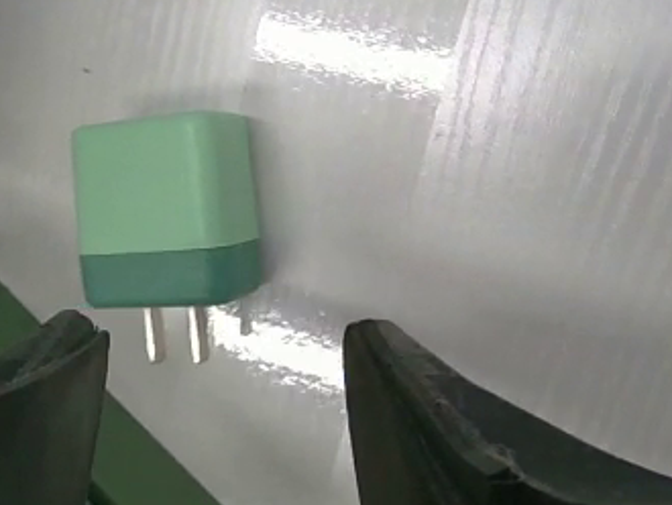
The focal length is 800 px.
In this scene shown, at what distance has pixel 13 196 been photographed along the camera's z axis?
0.226 meters

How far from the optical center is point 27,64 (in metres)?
0.219

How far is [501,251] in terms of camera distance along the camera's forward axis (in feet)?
0.623

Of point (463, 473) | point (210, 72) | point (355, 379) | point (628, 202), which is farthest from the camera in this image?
point (210, 72)

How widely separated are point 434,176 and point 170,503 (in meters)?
0.107

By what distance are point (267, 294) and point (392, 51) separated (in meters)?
0.068

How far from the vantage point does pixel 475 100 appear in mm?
187

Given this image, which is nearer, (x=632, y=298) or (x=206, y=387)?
(x=632, y=298)

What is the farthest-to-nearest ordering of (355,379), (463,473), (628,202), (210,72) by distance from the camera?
1. (210,72)
2. (628,202)
3. (355,379)
4. (463,473)

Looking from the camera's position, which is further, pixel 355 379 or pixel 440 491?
pixel 355 379

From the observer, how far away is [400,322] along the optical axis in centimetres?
19.9

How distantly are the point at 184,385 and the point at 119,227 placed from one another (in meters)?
0.054

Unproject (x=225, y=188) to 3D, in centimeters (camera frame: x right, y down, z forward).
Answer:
(-2.6, -1.5, 18.6)

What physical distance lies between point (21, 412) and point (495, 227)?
124 millimetres

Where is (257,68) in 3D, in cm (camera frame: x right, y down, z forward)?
(-2.0, -4.7, 20.0)

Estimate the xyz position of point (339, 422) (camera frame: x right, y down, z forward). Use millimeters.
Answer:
(0, 43, 206)

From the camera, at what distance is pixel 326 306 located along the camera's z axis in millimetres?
204

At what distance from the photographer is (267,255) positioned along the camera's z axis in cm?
20.6

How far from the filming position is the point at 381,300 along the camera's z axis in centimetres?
19.9

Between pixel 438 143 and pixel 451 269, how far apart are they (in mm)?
30

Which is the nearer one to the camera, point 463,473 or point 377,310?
point 463,473

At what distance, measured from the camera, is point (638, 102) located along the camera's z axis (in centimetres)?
17.8

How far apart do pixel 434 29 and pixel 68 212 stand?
0.112m
